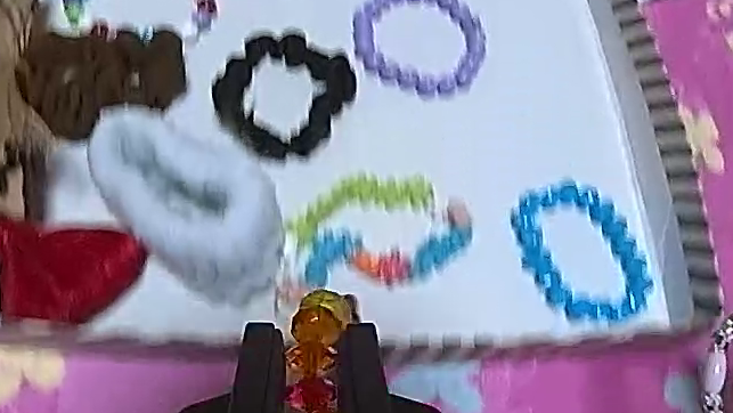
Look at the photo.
relative to the red bow, is the black scrunchie at x=335, y=86 left or right in the picture?
right
To get to the red bow in this view, which way must the white scrunchie at x=196, y=199 slide, left or right?
left
Is a finger opening of 10 cm too small for the white scrunchie at x=196, y=199? Reply YES or NO.
NO
On screen, relative to the black scrunchie at x=335, y=86, is the white scrunchie at x=196, y=199 up or down?
down
